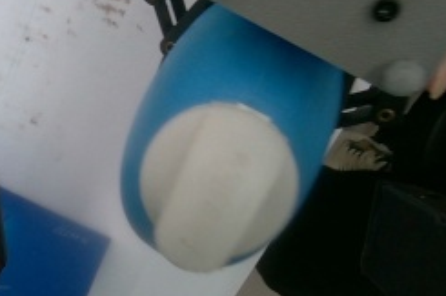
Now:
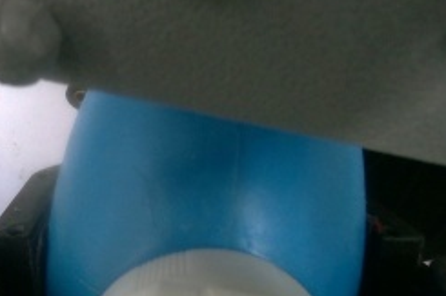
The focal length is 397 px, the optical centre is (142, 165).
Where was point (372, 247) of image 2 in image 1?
moved
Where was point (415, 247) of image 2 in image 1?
on the gripper
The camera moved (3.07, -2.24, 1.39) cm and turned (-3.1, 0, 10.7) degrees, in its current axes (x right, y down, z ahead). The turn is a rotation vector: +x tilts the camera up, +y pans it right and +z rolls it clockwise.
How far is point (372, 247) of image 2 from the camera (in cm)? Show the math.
Same point in image 1: it moved, so can't triangulate
Estimated depth ≈ 7.8 cm
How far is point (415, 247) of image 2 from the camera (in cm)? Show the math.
Same point in image 1: it moves with the camera, so can't triangulate
Estimated depth ≈ 7.6 cm
